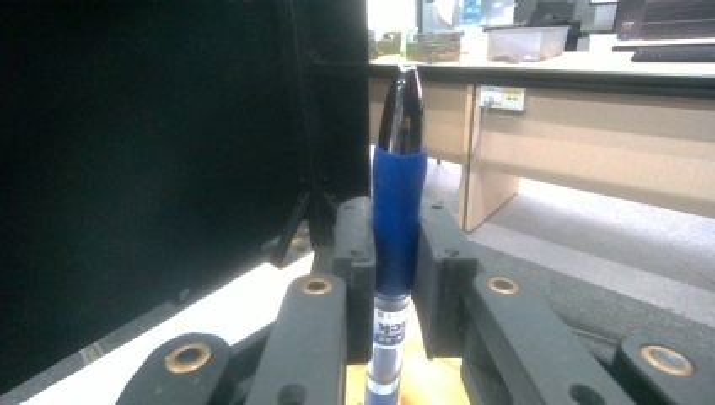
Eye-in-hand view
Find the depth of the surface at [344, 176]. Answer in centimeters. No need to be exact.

About 136 cm from the camera.

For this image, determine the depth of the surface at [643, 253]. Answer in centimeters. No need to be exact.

Estimated at 153 cm.

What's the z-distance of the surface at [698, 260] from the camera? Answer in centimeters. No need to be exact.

About 147 cm.

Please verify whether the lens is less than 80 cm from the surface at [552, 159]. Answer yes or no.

no

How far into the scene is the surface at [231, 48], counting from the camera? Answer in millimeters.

987 mm from the camera.

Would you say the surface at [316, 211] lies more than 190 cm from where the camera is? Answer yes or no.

no

